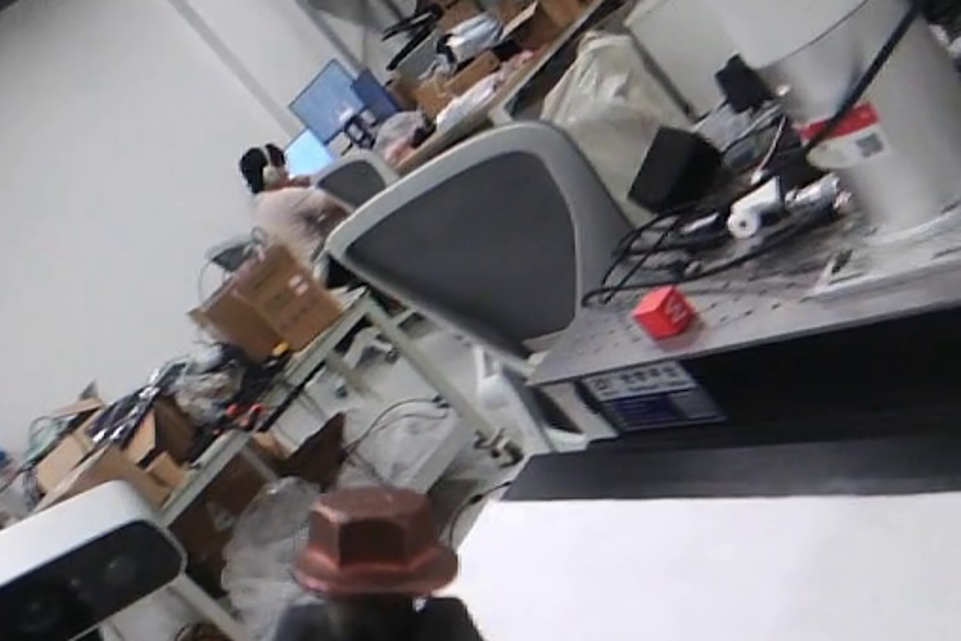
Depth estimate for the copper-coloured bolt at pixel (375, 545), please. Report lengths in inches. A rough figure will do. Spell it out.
Four inches
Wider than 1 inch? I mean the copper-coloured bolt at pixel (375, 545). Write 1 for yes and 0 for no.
0
